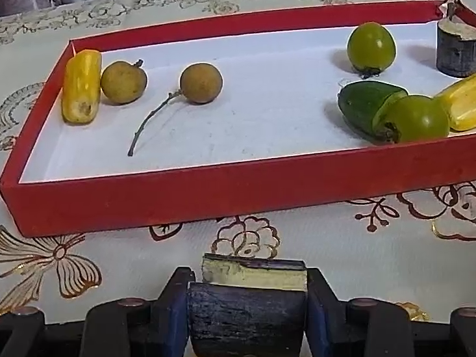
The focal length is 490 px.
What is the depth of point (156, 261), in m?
0.213
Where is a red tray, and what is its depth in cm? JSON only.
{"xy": [231, 180], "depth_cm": 21.5}
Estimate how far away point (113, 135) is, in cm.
29.5
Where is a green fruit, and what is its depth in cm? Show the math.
Pixel: (372, 45)
Endpoints: (357, 27), (383, 70)
Span in pixels = √((383 - 357)² + (70 - 27)²) = 50 px
Actual span ≈ 3.5 cm
Distance from the camera = focal length · actual span / span in pixels = 490 · 3.5 / 50 = 34.3 cm
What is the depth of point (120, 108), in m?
0.321
